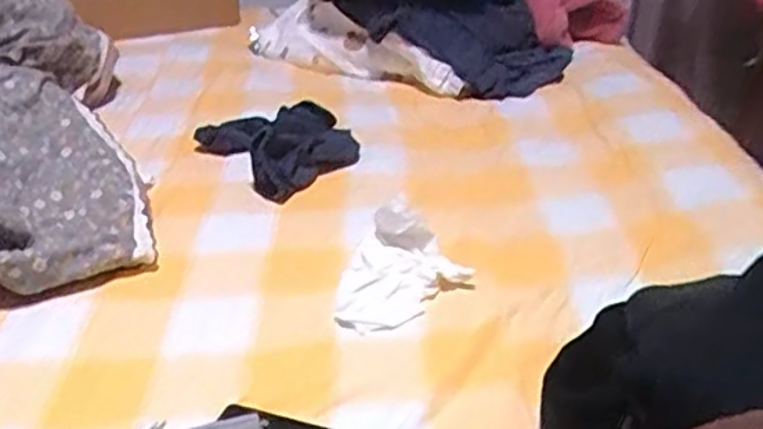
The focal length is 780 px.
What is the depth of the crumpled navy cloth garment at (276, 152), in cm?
103.0
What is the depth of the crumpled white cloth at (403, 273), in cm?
76.9
